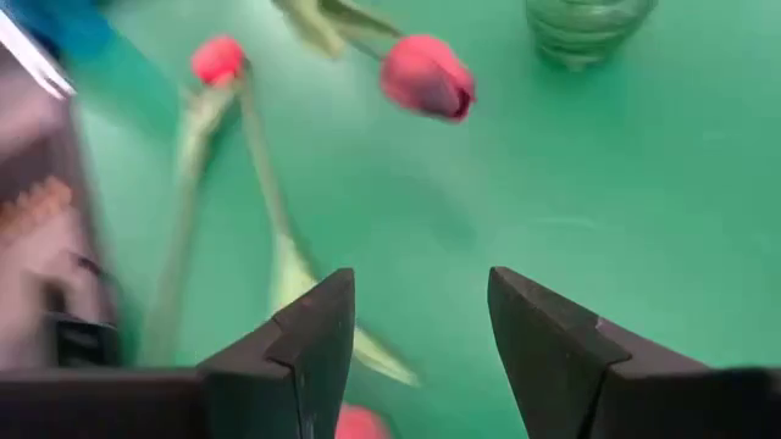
Give the lateral move that would center the gripper on the green vase at <581, 28>. Report lengths in centimetres. Roughly is fine.
Measured left/right from the fingertips, the green vase at <581, 28> sits 10 cm to the right.
the 3d offset from hand to the maroon tulip at <427, 83> in hand frame
Report lengths in centimetres. Roughly is fine.
The gripper-frame move from the fingertips to the maroon tulip at <427, 83> is 1 cm to the right, 5 cm up and 8 cm forward.
I need the approach-axis distance from the fingertips to the green vase at <581, 28>. Report lengths in centimetres. Roughly is fine.
The axial distance from the jaws to the green vase at <581, 28> is 16 cm.
